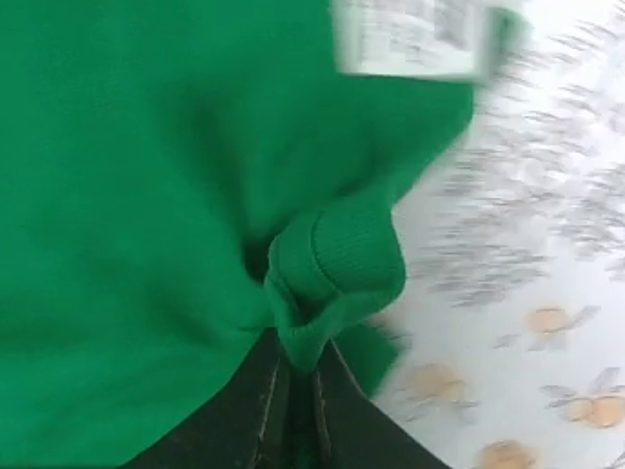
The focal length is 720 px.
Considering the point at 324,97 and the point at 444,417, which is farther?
the point at 444,417

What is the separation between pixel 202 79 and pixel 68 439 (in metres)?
0.115

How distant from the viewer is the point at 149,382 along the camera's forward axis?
20.5 centimetres

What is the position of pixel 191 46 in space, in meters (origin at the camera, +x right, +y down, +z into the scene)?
(-0.029, -0.045, 0.173)

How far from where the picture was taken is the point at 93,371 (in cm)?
20.3

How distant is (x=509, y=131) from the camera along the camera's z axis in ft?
0.656

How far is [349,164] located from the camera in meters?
0.181

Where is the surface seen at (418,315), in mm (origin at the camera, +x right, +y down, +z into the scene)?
(33, 26, 224)

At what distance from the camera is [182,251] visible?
188 millimetres

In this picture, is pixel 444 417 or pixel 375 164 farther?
pixel 444 417

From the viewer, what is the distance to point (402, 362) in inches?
9.11

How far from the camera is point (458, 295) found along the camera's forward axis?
0.723ft

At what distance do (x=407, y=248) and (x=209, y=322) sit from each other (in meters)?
0.063

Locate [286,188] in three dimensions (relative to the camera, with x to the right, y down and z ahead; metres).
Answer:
(-0.007, -0.012, 0.182)

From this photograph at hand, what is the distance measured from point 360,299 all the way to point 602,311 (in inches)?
4.34

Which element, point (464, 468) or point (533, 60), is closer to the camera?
point (533, 60)

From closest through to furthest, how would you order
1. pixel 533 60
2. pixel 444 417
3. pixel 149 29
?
pixel 149 29 → pixel 533 60 → pixel 444 417

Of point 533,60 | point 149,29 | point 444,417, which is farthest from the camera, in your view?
point 444,417

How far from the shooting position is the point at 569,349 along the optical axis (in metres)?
0.227

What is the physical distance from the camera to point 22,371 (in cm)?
20.2

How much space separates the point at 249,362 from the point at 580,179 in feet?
0.414

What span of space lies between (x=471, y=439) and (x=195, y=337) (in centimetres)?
10.5

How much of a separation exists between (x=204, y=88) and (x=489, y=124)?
0.079 m
